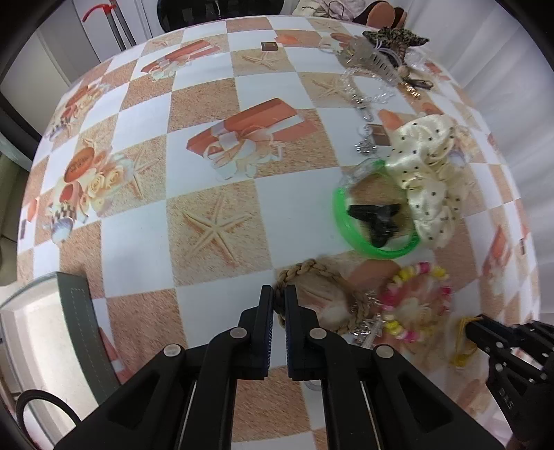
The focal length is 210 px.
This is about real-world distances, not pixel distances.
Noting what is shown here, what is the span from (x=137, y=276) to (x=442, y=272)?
28.5 cm

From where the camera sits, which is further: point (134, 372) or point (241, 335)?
point (134, 372)

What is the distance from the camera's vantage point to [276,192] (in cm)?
17.6

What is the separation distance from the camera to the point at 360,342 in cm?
14.8

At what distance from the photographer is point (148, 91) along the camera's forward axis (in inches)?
7.81

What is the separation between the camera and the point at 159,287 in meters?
0.15

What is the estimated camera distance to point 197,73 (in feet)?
0.68

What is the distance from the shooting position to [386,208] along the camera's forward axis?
6.26 inches

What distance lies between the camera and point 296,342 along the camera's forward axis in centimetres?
7.0

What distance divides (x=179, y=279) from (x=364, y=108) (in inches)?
10.61

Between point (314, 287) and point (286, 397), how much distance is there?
9.5cm

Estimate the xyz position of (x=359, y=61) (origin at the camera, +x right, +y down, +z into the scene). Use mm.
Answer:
(129, -282, 239)

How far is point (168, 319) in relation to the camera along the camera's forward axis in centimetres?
14.4

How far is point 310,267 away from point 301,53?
30.6 cm

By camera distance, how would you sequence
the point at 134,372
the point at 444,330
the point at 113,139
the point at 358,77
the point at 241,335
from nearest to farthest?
the point at 241,335 < the point at 134,372 < the point at 444,330 < the point at 113,139 < the point at 358,77

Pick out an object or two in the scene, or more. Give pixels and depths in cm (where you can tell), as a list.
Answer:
- bench (215,194): 17.2 cm
- braided bracelet (305,268)
- green bangle (346,225)

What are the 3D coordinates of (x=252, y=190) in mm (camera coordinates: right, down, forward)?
(-22, -38, 175)

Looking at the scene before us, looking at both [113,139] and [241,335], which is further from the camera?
[113,139]
